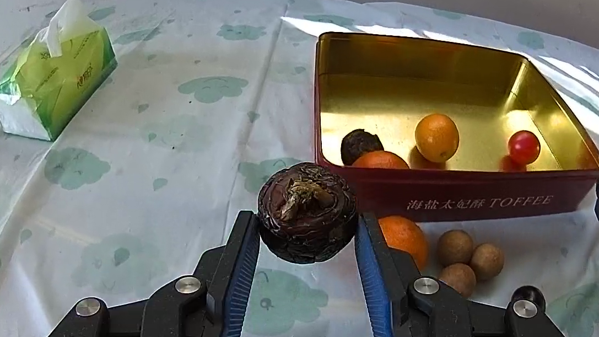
Where the wrinkled dark fruit @ (308, 213) currently is, that's where the small red fruit @ (522, 143) should go; what's the move in the camera's left/right, up/down and forward/back directions?
A) right 18 cm / down 2 cm / back 14 cm
B) left 18 cm / down 2 cm / back 14 cm
B
camera-relative depth of the green tissue pack versus the wrinkled dark fruit @ (308, 213): farther or closer?
A) farther
B) closer
A
Is the width of the wrinkled dark fruit @ (308, 213) shorter than 2 cm?
A) Yes
B) No
B
Does the wrinkled dark fruit @ (308, 213) appear to the left or to the right of the green tissue pack in the frame?
A) left
B) right
B
